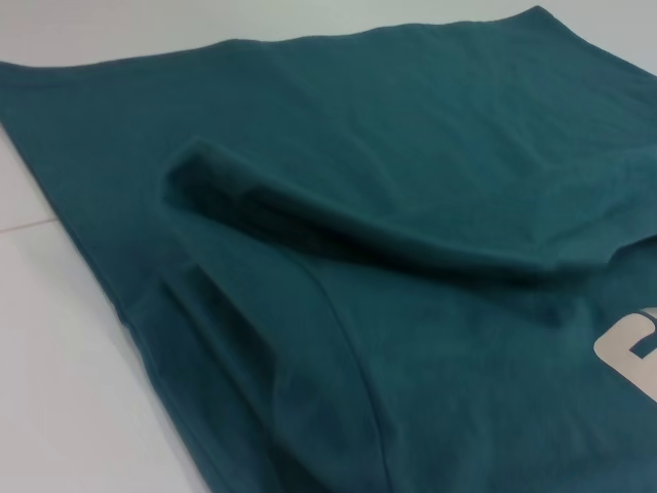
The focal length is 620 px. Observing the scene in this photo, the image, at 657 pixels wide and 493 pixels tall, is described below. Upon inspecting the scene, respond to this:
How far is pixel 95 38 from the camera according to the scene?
0.46m

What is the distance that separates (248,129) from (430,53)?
8.35 inches

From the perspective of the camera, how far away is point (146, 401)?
0.24 metres

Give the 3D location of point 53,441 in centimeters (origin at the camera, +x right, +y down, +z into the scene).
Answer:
(-9.3, 6.6, 21.9)

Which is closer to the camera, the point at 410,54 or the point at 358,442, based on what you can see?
the point at 358,442

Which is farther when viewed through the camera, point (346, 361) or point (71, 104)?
point (71, 104)

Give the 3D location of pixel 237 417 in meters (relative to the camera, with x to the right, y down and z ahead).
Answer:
(-0.031, 0.061, 0.230)

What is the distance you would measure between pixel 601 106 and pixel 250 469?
0.41 m

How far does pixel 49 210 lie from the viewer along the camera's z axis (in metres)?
0.31

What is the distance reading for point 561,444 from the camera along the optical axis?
0.745 ft

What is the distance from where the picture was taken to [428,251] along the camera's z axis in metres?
0.29

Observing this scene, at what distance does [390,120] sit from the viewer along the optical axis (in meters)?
0.43

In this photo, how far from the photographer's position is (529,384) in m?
0.24

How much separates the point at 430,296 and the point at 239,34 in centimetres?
32.3

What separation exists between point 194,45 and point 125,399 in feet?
1.05

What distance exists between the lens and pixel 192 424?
0.756 ft

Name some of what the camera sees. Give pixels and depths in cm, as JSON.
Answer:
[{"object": "pale letter", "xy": [629, 354], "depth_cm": 27.5}, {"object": "cloth", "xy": [411, 205], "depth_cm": 35.1}]

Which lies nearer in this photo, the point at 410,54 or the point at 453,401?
the point at 453,401
